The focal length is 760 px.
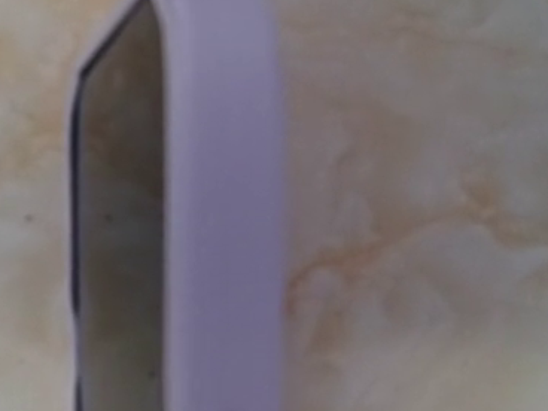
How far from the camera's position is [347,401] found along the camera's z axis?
0.148 metres

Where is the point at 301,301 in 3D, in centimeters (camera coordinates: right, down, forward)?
(0.5, 1.9, 14.7)

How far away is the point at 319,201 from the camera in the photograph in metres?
0.148

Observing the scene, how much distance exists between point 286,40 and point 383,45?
0.020m

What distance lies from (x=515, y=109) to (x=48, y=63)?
9.4cm

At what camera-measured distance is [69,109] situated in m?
0.141

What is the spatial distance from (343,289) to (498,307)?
3.3 centimetres

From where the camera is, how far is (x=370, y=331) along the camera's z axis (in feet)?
0.488

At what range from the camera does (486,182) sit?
6.05 inches

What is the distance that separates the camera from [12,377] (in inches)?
5.40

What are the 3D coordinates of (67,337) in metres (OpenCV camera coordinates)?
(-0.039, 0.025, 0.139)

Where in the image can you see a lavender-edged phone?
[207, 274]

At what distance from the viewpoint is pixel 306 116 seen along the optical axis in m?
0.148

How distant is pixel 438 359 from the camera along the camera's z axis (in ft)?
0.496

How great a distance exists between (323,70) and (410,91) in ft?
0.059
